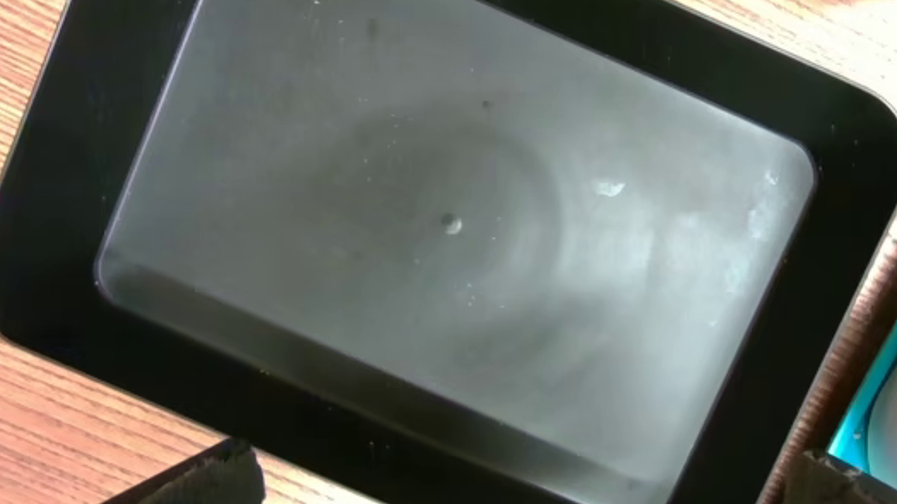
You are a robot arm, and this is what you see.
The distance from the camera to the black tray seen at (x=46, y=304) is 20.2cm.
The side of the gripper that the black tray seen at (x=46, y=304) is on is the left.
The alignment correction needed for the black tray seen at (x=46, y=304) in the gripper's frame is 17.5cm left and 2.7cm down.
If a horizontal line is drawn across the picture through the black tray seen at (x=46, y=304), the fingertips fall below it.
